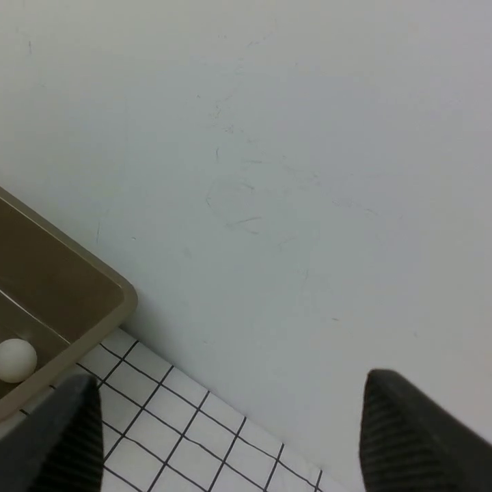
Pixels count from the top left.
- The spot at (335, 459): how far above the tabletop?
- It's 0.020 m up.
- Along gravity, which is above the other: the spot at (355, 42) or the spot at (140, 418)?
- The spot at (355, 42) is higher.
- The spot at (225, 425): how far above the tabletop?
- Its height is 0.000 m.
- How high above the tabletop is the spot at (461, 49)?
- It's 0.419 m up.
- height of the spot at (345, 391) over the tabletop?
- Its height is 0.103 m.
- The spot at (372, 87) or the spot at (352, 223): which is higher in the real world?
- The spot at (372, 87) is higher.
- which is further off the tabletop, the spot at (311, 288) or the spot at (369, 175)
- It's the spot at (369, 175).
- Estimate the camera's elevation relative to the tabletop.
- The camera is at 0.476 m.
